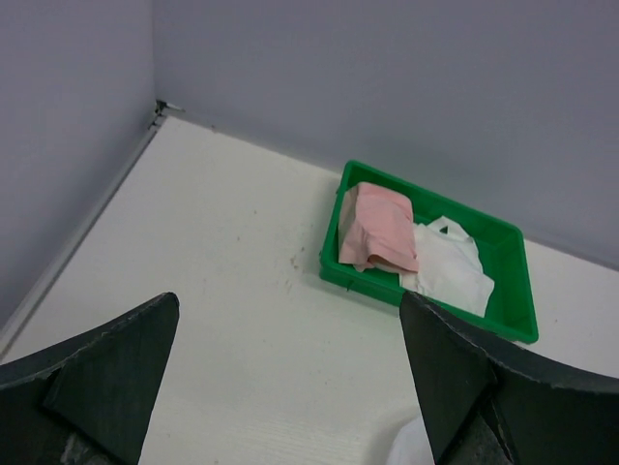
[request] Could you estimate how far the spot at pixel x=303, y=283 is from the camera? A rough figure will do. Reply in plain English.
[reply] The camera is 60 centimeters from the spot at pixel x=303, y=283.
[request] Distance of the spot at pixel x=545, y=141 from the lens? A rough figure will do. Reply in plain English.
[reply] Estimated at 68 centimeters.
[request] Between the spot at pixel x=545, y=141 and the spot at pixel x=303, y=283, what's the distance? A rough figure will do. Reply in plain English.
[reply] Just about 51 centimeters.
[request] i need the depth for the spot at pixel x=96, y=53
A rough figure will do. Reply in plain English.
[reply] Depth: 50 centimeters.
[request] How far does the spot at pixel x=526, y=122 lie from the point of view of this shot? A rough figure will do. Reply in plain English.
[reply] About 66 centimeters from the camera.
